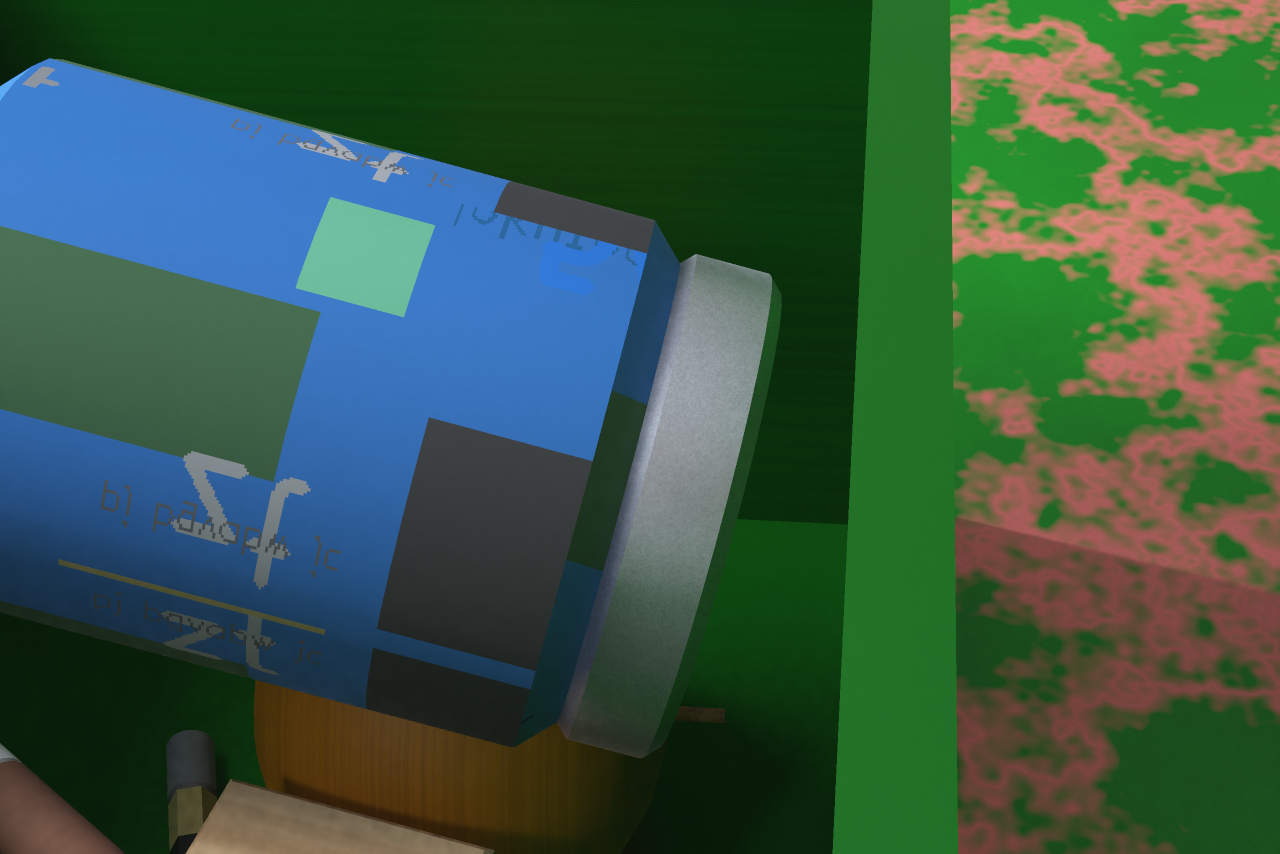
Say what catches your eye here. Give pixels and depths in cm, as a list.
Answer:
- jar (362, 415): 26.5 cm

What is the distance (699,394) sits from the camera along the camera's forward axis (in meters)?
0.272

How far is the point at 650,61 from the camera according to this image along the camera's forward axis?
386 millimetres

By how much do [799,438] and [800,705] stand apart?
2.30 inches

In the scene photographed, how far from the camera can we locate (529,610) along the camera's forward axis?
10.58 inches

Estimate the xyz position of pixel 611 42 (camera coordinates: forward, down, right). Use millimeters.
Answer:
(384, -70, -5)

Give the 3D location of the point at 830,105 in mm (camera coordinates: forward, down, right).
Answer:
(388, -59, 35)

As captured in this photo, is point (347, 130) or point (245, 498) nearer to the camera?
point (245, 498)

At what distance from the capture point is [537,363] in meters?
0.268

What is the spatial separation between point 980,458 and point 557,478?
0.227 m

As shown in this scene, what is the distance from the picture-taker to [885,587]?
0.671 ft

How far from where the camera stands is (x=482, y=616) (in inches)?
10.63

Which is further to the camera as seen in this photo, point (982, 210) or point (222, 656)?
point (982, 210)

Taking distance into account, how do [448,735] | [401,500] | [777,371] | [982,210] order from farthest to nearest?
[982,210] > [777,371] > [448,735] > [401,500]

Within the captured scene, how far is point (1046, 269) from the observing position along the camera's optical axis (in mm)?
528

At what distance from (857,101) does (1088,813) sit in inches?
5.54

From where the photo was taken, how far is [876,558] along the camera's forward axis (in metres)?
0.208

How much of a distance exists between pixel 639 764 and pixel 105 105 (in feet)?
0.458
